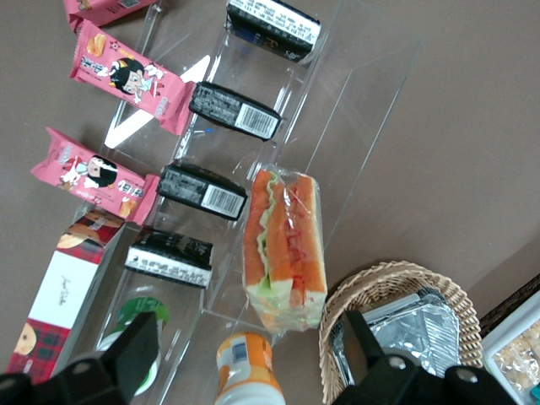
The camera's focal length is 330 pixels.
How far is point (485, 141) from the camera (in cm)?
45.5
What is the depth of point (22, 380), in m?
0.092
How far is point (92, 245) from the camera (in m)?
0.301
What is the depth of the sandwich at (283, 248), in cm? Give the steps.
True span ≈ 4.9 cm
Edge pixels: (243, 252), (322, 246)
Apparent span = √((322 − 243)² + (252 − 246)²) = 79 px
Distance from the camera = focal length × true span / apparent span = 330 × 4.9 / 79 = 20.5 cm
